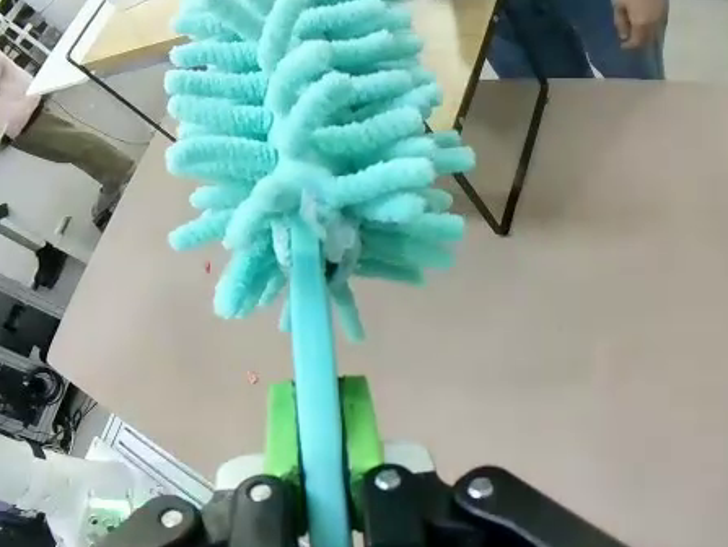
Please tell me the depth of the spot at pixel <595, 341> as seen from the camera. In cm, please. 53.7
What's the range from the camera to the spot at pixel <386, 157>? In cm, please. 14.7
Say which is nearer to the lens: the spot at pixel <642, 305> or the spot at pixel <678, 445>. spot at pixel <678, 445>
Estimate how far from the lens the spot at pixel <85, 427> is. In cm, please. 198.7
Could you check which is nearer to the camera, the spot at pixel <694, 386> or the spot at pixel <649, 105>? spot at pixel <694, 386>
